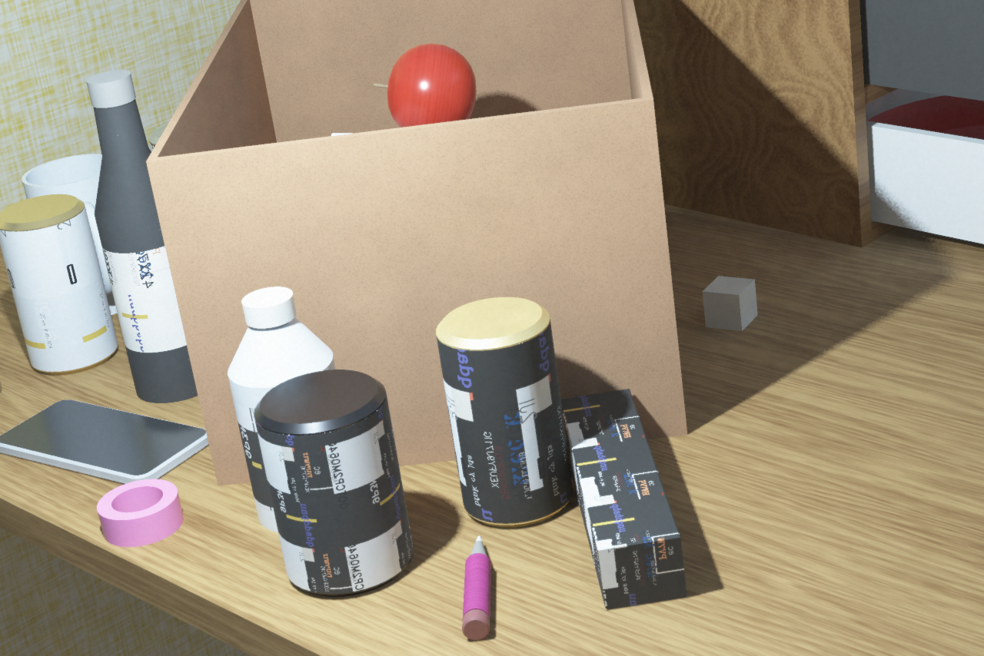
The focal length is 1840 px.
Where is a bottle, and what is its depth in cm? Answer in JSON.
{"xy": [137, 246], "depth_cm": 125.1}
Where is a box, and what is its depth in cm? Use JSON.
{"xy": [623, 501], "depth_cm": 100.9}
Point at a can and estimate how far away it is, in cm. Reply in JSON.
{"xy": [334, 482], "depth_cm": 99.8}
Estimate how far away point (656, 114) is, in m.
1.50
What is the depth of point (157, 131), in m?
1.49
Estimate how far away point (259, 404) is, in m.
1.02
